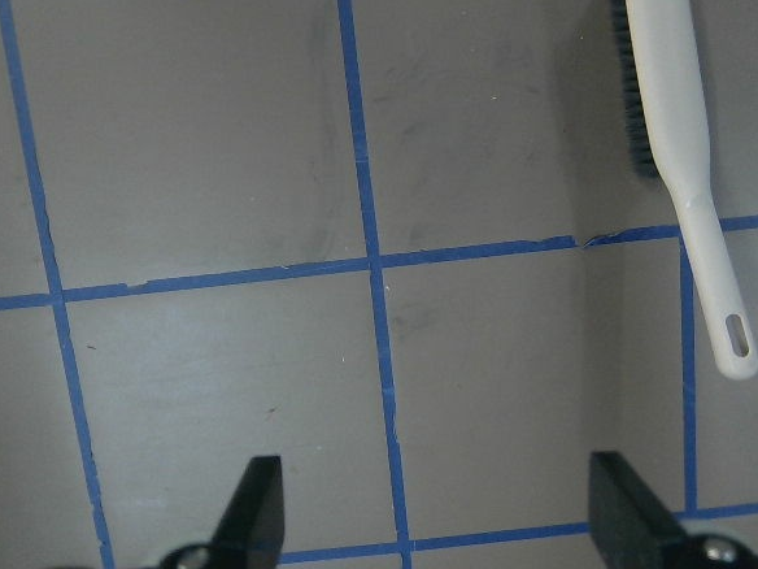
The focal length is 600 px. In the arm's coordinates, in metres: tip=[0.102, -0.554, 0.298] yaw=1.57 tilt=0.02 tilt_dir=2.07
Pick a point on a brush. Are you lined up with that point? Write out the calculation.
Brush: pixel (667, 133)
Spot straight below the gripper: (401, 298)
Error right in the image: about 0.173 m
Error up in the image: about 0.112 m
Image right, in the arm's axes = (cos(yaw), sin(yaw)) = (cos(1.57), sin(1.57)) = (0.001, 1.000)
Image up, in the arm's axes = (-sin(yaw), cos(yaw)) = (-1.000, 0.001)
Move = error right * image right + error up * image up = 0.173 * (0.001, 1.000) + 0.112 * (-1.000, 0.001) = (-0.112, 0.173) m
New position = tip + move = (0.102, -0.554) + (-0.112, 0.173) = (-0.010, -0.381) m
Distance to move = sqrt((-0.112)^2 + 0.173^2) = 0.206 m
Lined up (within 0.02 m)? 0.206 >= 0.02, so no
